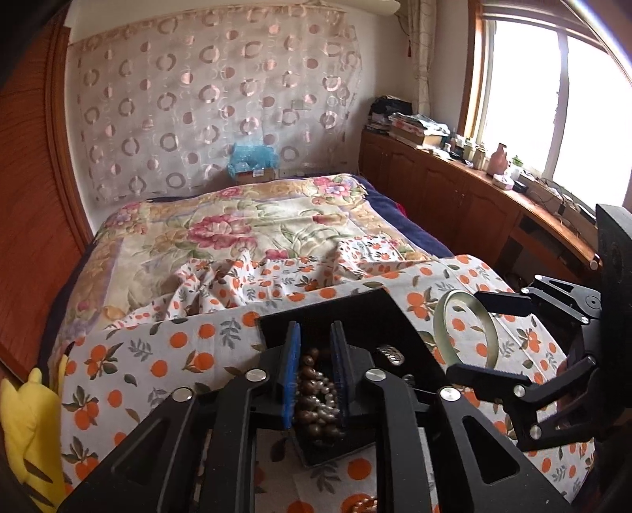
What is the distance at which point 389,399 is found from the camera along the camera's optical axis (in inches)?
2.50

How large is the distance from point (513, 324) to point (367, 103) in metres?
2.13

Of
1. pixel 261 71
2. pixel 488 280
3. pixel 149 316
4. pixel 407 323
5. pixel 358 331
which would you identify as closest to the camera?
pixel 407 323

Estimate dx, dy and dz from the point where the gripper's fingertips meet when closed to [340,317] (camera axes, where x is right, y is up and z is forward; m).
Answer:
(0.023, -0.011, 0.093)

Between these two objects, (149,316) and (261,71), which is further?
(261,71)

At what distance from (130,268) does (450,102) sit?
2.28m

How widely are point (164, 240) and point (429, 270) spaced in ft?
3.12

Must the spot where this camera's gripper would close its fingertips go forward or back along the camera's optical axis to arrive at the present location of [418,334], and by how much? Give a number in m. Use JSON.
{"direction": "forward", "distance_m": 0.062}

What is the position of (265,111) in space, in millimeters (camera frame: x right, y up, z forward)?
(-386, 1205, 1552)

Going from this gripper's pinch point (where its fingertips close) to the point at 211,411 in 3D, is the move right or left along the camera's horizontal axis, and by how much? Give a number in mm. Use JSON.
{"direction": "left", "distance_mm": 32}

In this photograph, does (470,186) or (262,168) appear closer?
(470,186)

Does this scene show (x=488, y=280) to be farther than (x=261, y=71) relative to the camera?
No

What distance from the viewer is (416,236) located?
0.96 meters

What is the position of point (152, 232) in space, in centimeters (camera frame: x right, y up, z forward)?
(-71.8, 16.0, 88.6)

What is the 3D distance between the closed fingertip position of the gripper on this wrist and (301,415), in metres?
0.08

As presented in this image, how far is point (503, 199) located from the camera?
0.96 m

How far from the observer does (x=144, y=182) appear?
146.2cm

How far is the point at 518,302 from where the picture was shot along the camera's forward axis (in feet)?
0.46

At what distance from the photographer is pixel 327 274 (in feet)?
2.31

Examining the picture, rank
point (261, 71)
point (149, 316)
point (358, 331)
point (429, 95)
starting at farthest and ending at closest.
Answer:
point (429, 95)
point (261, 71)
point (149, 316)
point (358, 331)

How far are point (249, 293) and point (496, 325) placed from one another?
1.878ft

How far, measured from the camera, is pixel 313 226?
965 mm

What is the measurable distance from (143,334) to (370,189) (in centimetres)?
132.1

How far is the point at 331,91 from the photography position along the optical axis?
1.57 meters

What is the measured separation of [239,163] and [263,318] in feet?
5.89

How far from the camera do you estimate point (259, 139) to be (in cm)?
169.0

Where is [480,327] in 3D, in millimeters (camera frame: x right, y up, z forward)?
(224, -80, 268)
